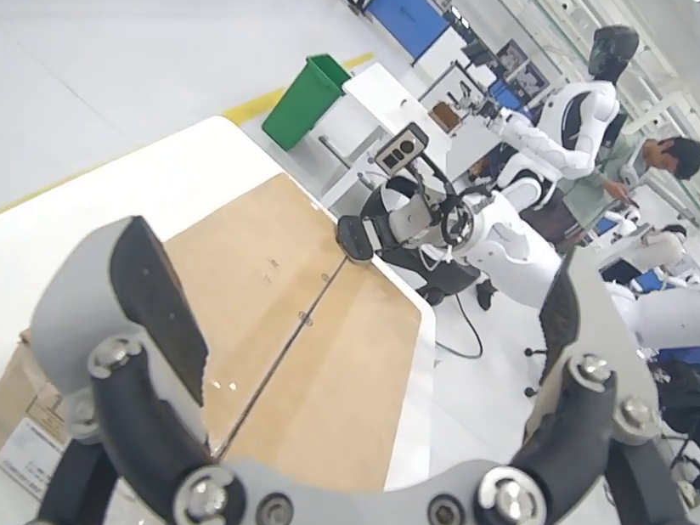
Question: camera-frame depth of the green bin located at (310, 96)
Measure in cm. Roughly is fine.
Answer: ~198 cm.

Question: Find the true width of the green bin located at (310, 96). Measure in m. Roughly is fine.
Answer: ~0.21 m.

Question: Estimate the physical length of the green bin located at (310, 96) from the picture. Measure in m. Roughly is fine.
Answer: ~0.54 m.

